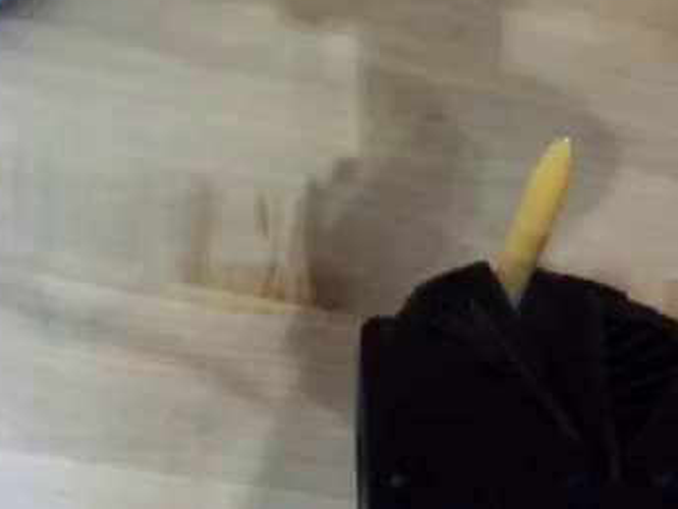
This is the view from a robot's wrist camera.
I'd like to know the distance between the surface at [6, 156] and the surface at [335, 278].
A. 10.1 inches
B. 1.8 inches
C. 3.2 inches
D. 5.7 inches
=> D.
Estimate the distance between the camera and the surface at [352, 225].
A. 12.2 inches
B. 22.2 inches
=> A.
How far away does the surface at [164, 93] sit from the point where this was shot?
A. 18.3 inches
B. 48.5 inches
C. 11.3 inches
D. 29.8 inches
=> C.
